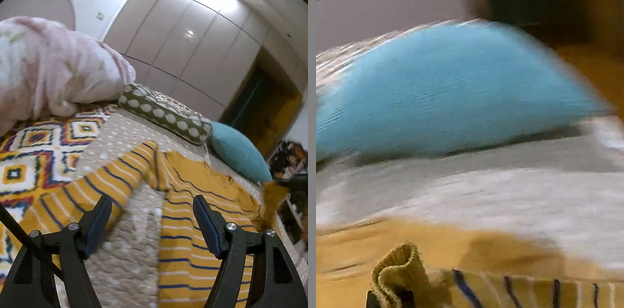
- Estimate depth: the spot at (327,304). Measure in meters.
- Approximately 0.260 m.
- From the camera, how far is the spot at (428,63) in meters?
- Approximately 0.409 m.
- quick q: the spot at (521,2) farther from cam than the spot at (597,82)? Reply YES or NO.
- YES.
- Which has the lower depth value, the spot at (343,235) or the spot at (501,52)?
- The spot at (343,235).
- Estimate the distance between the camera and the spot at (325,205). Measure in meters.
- Approximately 0.399 m.
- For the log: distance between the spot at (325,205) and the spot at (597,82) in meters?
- Approximately 1.838 m.
